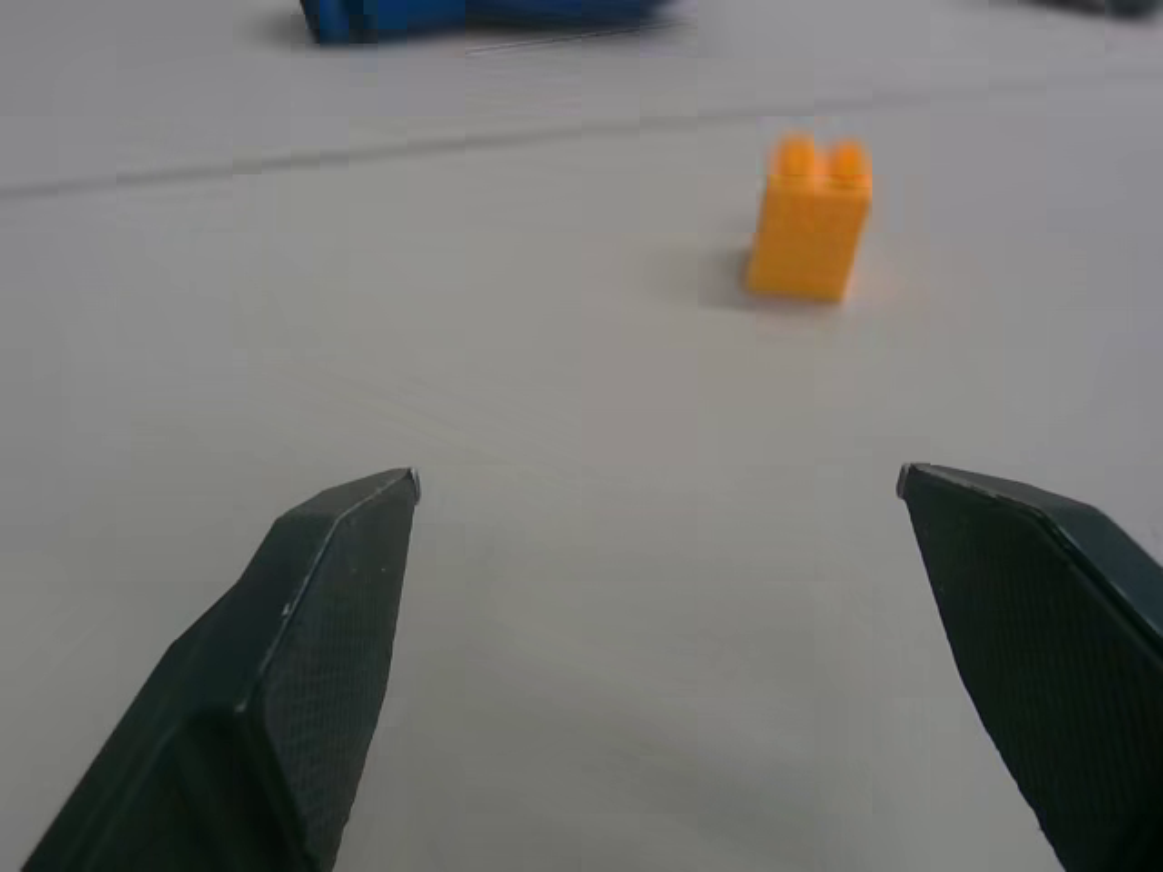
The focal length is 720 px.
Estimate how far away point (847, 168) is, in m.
0.212
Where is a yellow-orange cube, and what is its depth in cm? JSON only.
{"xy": [811, 218], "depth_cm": 21.1}
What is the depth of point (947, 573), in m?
0.090
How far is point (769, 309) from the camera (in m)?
0.228
